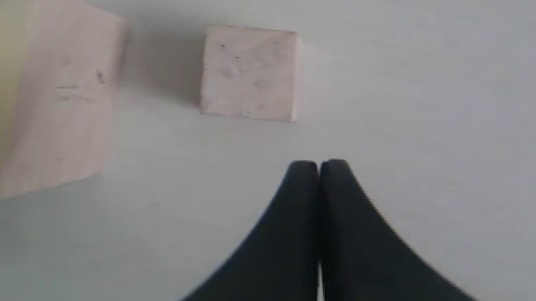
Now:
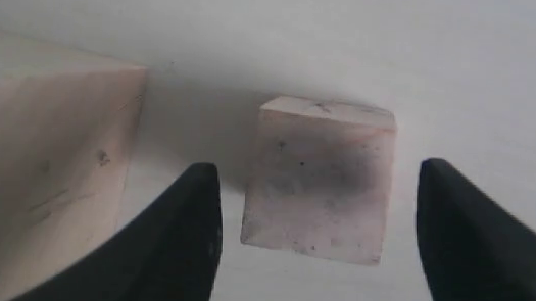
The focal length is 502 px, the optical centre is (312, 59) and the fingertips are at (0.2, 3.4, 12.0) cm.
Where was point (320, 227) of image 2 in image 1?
[251, 98]
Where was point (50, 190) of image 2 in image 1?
[68, 81]
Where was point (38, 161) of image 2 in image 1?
[62, 56]
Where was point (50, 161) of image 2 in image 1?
[69, 59]
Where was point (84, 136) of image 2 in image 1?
[89, 52]
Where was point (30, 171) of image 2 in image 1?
[57, 59]
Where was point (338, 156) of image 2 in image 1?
[260, 51]
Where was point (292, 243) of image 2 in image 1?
[234, 110]
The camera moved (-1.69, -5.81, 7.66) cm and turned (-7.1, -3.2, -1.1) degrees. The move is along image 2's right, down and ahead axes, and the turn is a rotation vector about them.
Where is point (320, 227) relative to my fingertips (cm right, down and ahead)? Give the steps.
In image 1: (251, 98)
Lens distortion: small
Corrected for the turn = (251, 98) rotated by (7.1, 3.2, 1.1) degrees = (279, 35)
Disparity in y = 35 − 227 = -192 px
Pixels from centre = 35 − 59 = -24 px
Depth = (focal length × move down − pixels from centre × move ahead) ÷ disparity = (502 × (-5.81) − (-24) × 7.66) ÷ (-192) = (-2916.62 − (-183.84)) ÷ (-192) = -2732.78 ÷ (-192) = 14.2 cm
Right of the camera = (x − centre x) × depth ÷ focal length = (320 − 312) × 14.2 ÷ 502 = 0.2 cm
Down from the camera = (y − centre y) × depth ÷ focal length = (227 − 59) × 14.2 ÷ 502 = 4.8 cm
From the fingertips = (right, down, depth) − fingertips = (0.2, 4.8, 14.2) − (0.2, 3.4, 12.0) = (0.0, 1.4, 2.2) cm
Between the fingers? no
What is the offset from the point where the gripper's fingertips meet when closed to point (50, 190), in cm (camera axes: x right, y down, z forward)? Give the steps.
In image 1: (68, 81)
Lens distortion: small
Corrected for the turn = (68, 81) rotated by (7.1, 3.2, 1.1) degrees = (101, 15)
Disparity in y = 15 − 190 = -175 px
Pixels from centre = 15 − 59 = -44 px
Depth = (focal length × move down − pixels from centre × move ahead) ÷ disparity = (502 × (-5.81) − (-44) × 7.66) ÷ (-175) = (-2916.62 − (-337.04)) ÷ (-175) = -2579.58 ÷ (-175) = 14.7 cm
Right of the camera = (x − centre x) × depth ÷ focal length = (50 − 312) × 14.7 ÷ 502 = -7.7 cm
Down from the camera = (y − centre y) × depth ÷ focal length = (190 − 59) × 14.7 ÷ 502 = 3.8 cm
From the fingertips = (right, down, depth) − fingertips = (-7.7, 3.8, 14.7) − (0.2, 3.4, 12.0) = (-7.9, 0.4, 2.7) cm
Between the fingers? no
